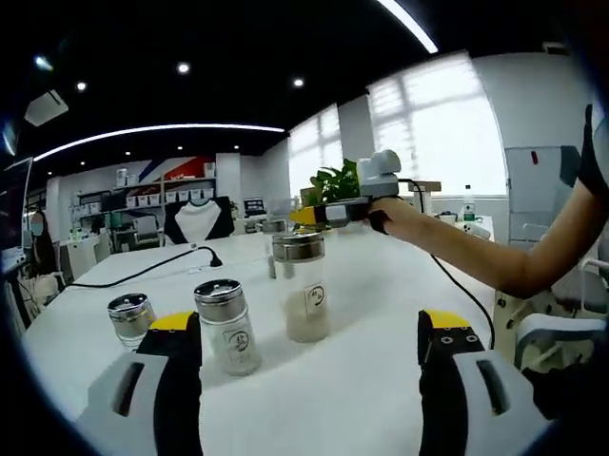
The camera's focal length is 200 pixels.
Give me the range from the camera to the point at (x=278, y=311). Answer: About 27.9 centimetres.
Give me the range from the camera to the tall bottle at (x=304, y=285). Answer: About 19.4 centimetres.
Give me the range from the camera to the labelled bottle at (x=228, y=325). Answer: About 14.0 centimetres.
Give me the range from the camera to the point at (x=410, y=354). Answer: About 15.4 centimetres.
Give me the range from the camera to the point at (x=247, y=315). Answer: About 16.2 centimetres.
